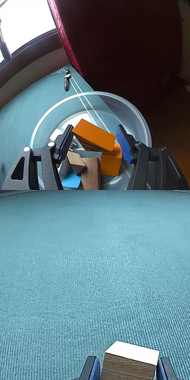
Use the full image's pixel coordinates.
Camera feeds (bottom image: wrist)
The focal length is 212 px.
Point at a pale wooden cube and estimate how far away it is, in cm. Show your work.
Position in the image: (129, 371)
Edges: (101, 366), (153, 379)
Apparent size = √((153 - 101)² + (379 - 366)²) = 54 px
Actual size ≈ 3.0 cm
Distance from the camera = focal length × actual size / apparent size = 212 × 3.0 / 54 = 11.8 cm
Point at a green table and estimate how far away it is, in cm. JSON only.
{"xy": [92, 266], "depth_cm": 23.3}
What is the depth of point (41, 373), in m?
0.147
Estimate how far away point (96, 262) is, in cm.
23.9
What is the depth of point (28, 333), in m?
0.168
